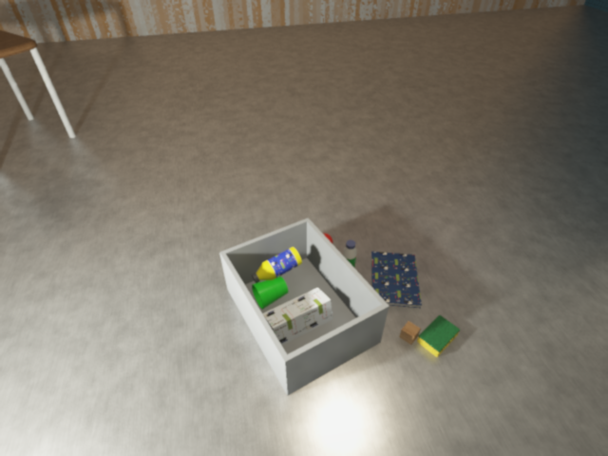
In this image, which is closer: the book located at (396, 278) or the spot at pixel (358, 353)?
The spot at pixel (358, 353)
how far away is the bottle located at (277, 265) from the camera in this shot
Approximately 114.3 centimeters
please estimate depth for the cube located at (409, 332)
Approximately 107.2 centimeters
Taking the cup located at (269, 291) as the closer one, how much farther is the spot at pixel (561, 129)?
Approximately 86.7 centimeters
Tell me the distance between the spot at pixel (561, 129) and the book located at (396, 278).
Approximately 145.2 centimeters
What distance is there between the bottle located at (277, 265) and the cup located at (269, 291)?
Approximately 8.0 centimeters
